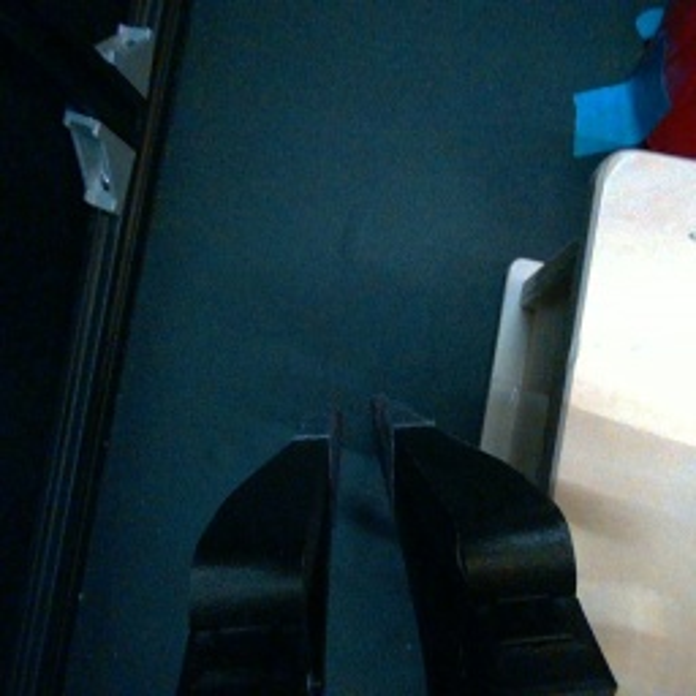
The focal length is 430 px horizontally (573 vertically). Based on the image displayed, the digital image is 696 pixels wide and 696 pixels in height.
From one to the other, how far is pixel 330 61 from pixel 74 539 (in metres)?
0.237

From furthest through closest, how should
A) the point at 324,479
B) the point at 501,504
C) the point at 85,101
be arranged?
the point at 85,101
the point at 324,479
the point at 501,504

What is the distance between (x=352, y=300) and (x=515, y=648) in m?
0.165

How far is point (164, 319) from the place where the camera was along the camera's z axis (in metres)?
0.234

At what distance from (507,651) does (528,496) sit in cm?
2.2

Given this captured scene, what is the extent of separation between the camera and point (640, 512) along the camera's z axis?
10.4cm

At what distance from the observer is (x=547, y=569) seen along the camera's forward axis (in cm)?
7.1

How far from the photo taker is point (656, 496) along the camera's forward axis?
0.340ft

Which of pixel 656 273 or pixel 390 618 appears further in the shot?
pixel 390 618

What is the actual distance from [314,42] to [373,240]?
0.290ft

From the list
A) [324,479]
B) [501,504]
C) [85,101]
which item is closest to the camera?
[501,504]

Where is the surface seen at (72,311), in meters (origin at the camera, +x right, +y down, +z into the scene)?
(-0.147, -0.017, 0.222)

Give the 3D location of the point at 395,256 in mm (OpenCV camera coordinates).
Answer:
(23, -37, 217)

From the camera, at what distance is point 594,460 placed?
10.6 cm

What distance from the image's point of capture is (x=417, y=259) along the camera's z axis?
216 mm

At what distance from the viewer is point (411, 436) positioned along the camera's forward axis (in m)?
0.111

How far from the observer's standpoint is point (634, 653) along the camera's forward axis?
0.338 feet

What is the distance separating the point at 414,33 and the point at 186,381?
0.184 meters

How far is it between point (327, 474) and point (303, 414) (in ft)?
0.392

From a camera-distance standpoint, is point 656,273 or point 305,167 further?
point 305,167

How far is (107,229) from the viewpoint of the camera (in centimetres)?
21.8

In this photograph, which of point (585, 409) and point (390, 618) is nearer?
point (585, 409)

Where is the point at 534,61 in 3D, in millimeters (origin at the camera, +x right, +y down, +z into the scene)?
(92, -110, 211)
